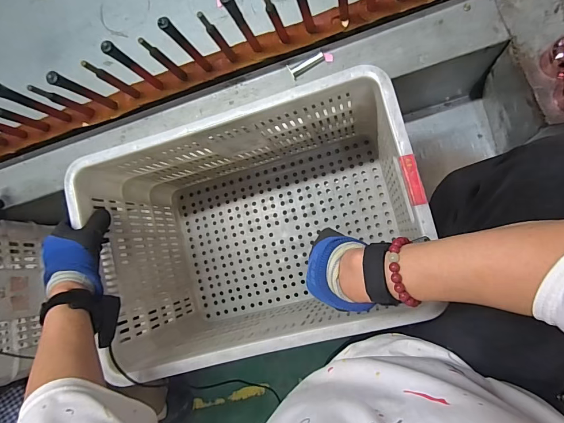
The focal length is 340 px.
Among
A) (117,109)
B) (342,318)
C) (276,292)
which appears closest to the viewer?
(342,318)

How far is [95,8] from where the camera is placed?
0.743 meters

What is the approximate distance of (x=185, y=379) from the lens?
1363 mm

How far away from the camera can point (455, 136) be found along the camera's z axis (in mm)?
717

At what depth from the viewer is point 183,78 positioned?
66.1cm

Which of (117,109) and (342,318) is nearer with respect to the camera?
(342,318)

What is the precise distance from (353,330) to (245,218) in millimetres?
413

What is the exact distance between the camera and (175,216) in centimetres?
82.8

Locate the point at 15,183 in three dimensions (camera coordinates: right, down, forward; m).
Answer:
(-0.537, -0.057, 0.749)

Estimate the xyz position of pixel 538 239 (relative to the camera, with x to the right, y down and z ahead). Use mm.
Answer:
(203, 22, 257)

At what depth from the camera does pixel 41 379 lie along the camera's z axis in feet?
1.248

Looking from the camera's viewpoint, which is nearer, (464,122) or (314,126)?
(314,126)

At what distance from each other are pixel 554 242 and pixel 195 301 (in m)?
0.713

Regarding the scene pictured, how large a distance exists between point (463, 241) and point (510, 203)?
68 millimetres

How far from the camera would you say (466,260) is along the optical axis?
289 millimetres

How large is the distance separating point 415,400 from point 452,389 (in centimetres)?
3.2

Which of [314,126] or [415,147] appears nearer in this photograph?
[314,126]

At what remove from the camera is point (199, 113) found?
67.6 centimetres

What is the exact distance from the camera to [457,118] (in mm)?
718

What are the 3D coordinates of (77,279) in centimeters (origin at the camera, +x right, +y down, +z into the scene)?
(-27.7, 9.3, 49.6)

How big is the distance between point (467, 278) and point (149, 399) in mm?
1171

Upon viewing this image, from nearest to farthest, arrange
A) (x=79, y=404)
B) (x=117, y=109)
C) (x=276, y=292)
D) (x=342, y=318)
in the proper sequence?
(x=79, y=404) < (x=342, y=318) < (x=117, y=109) < (x=276, y=292)

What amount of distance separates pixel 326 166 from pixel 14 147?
2.100 ft
